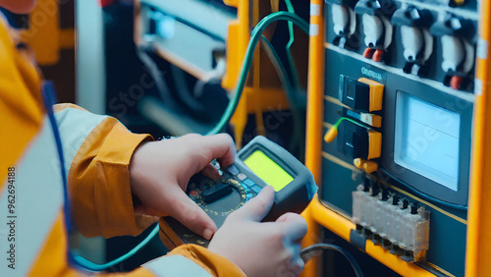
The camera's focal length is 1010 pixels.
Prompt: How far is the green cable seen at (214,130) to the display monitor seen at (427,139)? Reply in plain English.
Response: Taking depth into account, the green cable seen at (214,130) and the display monitor seen at (427,139) are 0.42 m apart.

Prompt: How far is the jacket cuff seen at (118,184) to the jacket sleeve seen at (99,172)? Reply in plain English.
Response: Taking depth into account, the jacket cuff seen at (118,184) and the jacket sleeve seen at (99,172) are 0.03 m apart.

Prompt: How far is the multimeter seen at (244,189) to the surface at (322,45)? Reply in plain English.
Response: Taking depth into account, the multimeter seen at (244,189) and the surface at (322,45) are 0.23 m apart.

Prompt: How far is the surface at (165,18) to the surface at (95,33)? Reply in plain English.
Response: Taking depth into account, the surface at (165,18) and the surface at (95,33) are 0.12 m apart.

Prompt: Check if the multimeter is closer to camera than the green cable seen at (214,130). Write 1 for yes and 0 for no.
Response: 1

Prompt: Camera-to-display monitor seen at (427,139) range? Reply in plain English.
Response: The camera sees the display monitor seen at (427,139) at a depth of 1.21 m.

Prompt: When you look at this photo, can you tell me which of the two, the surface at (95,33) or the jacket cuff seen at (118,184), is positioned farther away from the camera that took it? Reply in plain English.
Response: Of the surface at (95,33) and the jacket cuff seen at (118,184), the one sitting further away is the surface at (95,33).

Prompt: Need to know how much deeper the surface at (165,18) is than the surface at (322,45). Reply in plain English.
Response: Seen from the camera, the surface at (165,18) lies further off than the surface at (322,45) by about 0.34 m.

